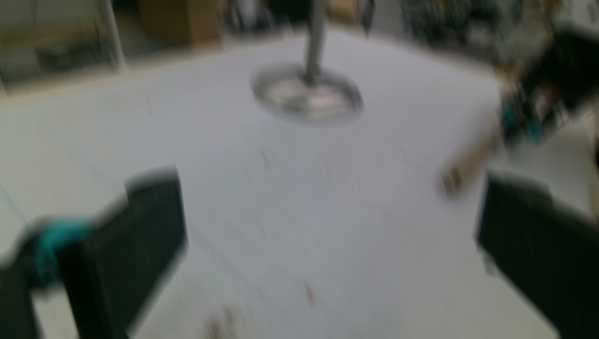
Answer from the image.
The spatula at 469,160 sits 30.0 centimetres from the camera.
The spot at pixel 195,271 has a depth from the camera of 19.2 centimetres.
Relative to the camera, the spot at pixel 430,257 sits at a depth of 22.3 centimetres.
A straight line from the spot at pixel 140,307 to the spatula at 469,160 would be 31.1 centimetres long.
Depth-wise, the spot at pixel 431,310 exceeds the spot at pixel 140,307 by 12.5 centimetres.
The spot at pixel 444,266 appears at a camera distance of 21.9 centimetres.
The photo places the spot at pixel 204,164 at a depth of 27.4 centimetres.
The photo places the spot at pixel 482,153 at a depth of 32.3 centimetres.
